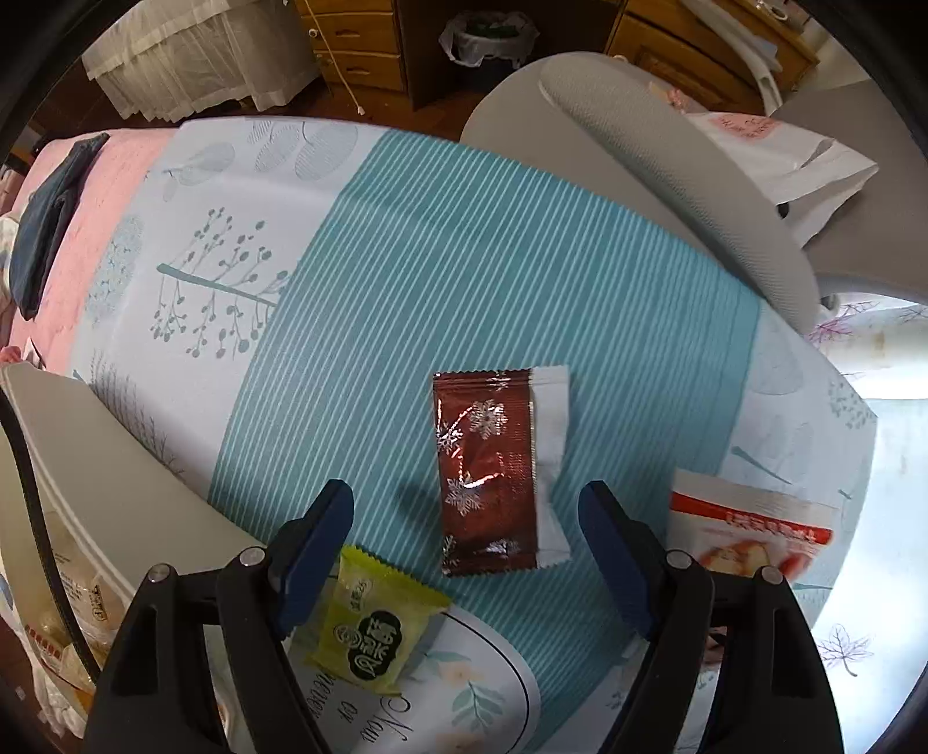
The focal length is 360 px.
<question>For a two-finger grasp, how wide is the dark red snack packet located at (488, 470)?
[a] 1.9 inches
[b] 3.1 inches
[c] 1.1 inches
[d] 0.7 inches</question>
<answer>[a] 1.9 inches</answer>
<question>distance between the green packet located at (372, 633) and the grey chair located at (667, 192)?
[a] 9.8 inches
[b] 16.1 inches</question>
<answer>[a] 9.8 inches</answer>
